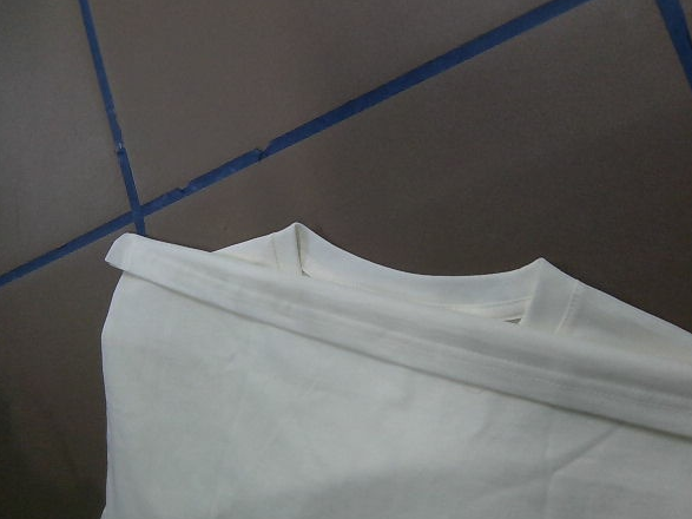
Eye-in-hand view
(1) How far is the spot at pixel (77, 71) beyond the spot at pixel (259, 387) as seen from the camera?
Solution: About 9.0 centimetres
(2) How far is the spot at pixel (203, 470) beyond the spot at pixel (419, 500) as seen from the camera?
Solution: About 6.8 centimetres
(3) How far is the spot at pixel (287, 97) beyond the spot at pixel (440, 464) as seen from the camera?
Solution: About 5.2 centimetres
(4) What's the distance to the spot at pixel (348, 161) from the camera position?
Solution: About 36.6 centimetres
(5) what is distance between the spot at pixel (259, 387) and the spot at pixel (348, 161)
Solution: About 17.1 centimetres
